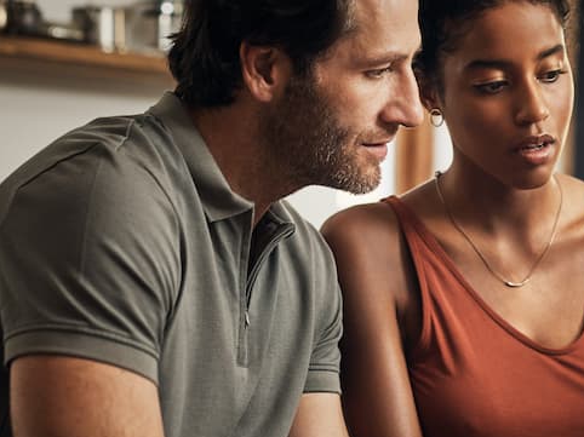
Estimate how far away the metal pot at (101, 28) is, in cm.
299.0
